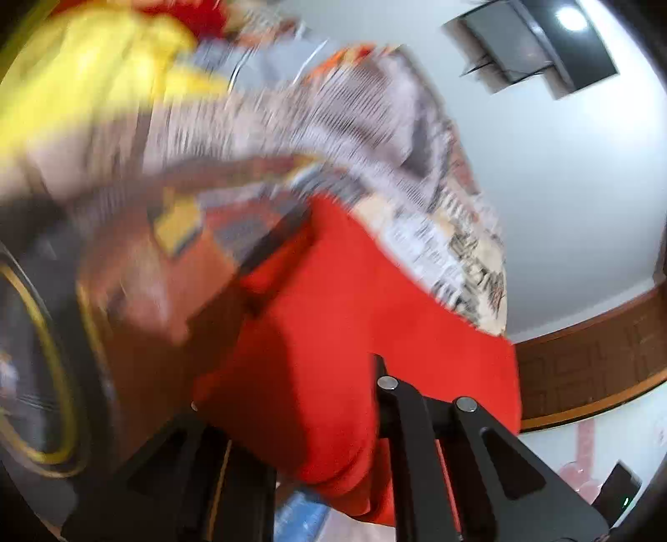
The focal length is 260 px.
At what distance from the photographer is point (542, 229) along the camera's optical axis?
1.146 m

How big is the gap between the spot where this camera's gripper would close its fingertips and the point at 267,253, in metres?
0.079

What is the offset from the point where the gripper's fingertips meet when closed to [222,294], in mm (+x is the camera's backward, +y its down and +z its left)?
(-5, -20, 63)

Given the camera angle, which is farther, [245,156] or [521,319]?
[521,319]

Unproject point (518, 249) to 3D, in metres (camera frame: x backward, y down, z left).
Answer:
(-1.304, -0.125, -1.162)

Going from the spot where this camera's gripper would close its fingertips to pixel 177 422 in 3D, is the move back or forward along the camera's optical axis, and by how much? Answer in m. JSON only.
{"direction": "back", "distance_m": 0.075}

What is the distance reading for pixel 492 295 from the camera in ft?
1.471

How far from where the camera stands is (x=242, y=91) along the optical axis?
0.207 m

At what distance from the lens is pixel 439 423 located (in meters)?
0.068

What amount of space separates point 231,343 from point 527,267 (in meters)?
1.828

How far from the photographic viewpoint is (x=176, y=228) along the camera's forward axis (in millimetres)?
127

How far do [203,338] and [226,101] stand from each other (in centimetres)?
21.2

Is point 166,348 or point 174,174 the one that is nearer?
point 166,348

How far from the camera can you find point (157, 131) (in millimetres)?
125

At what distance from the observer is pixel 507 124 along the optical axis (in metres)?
0.878

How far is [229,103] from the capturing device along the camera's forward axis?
192 millimetres

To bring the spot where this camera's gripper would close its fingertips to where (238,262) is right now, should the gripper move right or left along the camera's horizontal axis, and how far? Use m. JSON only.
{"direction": "left", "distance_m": 0.060}

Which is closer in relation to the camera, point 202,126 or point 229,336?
point 229,336

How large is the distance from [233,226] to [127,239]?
0.074m

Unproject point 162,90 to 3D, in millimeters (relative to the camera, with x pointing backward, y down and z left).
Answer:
(-123, -135, 130)

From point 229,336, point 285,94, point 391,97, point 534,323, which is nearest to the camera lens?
point 229,336

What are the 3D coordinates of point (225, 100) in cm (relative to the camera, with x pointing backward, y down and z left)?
(-18.8, -16.0, 10.3)

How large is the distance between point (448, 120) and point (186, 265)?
22.76 inches

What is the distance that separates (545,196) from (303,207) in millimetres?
1479

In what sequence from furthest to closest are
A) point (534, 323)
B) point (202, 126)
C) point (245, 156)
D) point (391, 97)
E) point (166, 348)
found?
point (534, 323) → point (391, 97) → point (245, 156) → point (202, 126) → point (166, 348)

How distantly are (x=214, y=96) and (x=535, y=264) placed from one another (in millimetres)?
1845

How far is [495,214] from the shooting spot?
61.2 cm
